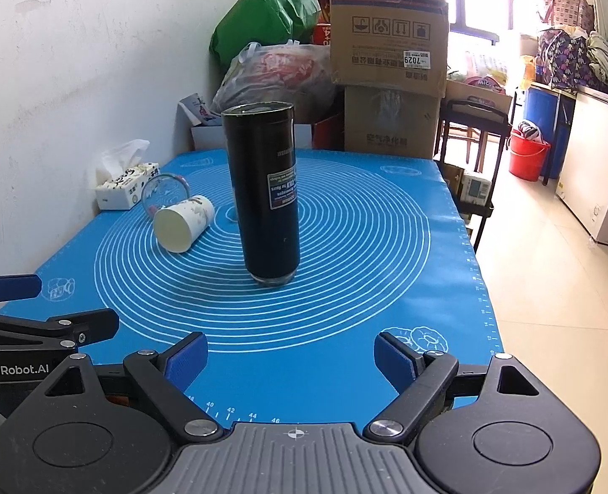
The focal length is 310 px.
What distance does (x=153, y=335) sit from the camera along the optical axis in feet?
0.978

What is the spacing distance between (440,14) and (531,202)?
5.191 ft

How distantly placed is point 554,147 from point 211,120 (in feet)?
7.714

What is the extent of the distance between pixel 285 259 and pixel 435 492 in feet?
1.002

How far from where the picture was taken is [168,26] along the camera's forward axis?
0.640 metres

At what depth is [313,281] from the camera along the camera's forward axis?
1.189 feet

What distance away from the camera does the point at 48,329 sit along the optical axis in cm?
10.3

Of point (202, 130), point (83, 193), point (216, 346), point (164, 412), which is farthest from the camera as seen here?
point (202, 130)

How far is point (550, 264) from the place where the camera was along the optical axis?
3.589 ft

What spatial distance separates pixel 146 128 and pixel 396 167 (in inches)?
23.68

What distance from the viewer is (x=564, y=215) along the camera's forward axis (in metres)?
1.458

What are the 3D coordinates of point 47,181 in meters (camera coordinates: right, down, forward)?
(-0.457, -0.125, 0.416)

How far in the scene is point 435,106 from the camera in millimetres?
674

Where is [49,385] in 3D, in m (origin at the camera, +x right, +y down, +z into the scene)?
(-0.071, 0.037, 0.059)

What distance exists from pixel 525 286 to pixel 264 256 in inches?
44.25

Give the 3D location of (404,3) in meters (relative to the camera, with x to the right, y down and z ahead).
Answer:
(0.210, -0.513, 0.488)

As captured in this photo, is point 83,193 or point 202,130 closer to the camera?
point 83,193

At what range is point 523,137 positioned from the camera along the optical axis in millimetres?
1739

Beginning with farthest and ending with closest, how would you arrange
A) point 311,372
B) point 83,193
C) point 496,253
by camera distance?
point 496,253
point 83,193
point 311,372

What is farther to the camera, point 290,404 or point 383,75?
point 383,75

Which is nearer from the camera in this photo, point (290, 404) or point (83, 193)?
point (290, 404)

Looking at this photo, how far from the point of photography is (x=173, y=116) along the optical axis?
2.509 ft

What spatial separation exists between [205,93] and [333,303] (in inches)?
34.17
